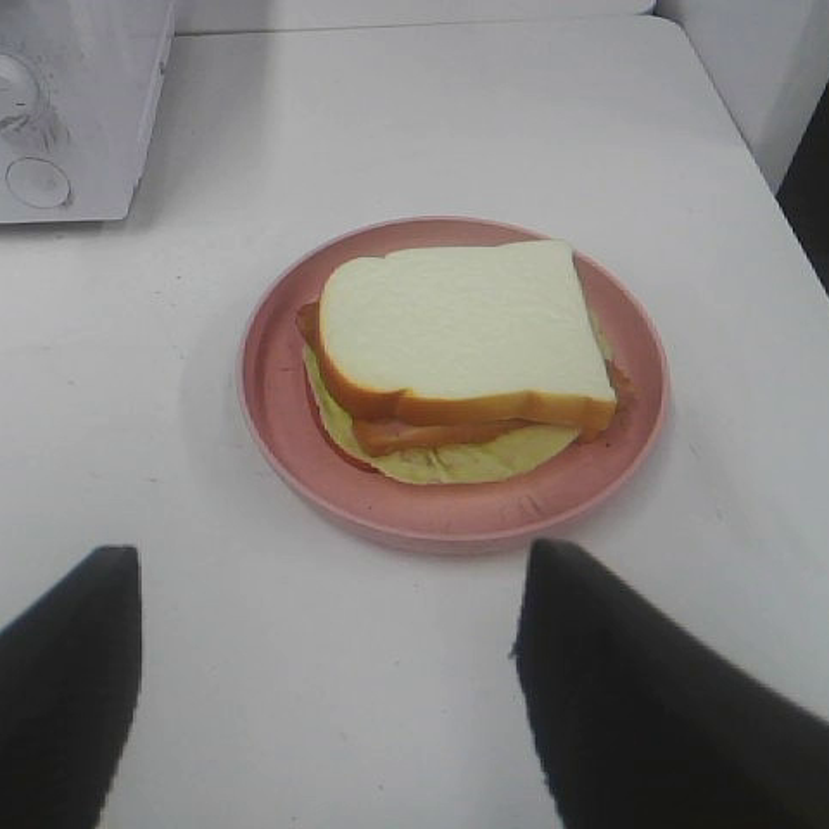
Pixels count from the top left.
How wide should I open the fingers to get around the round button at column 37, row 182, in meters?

0.036 m

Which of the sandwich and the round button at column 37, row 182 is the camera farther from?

the round button

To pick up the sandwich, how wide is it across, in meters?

0.137 m

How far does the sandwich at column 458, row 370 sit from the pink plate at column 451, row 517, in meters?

0.068 m

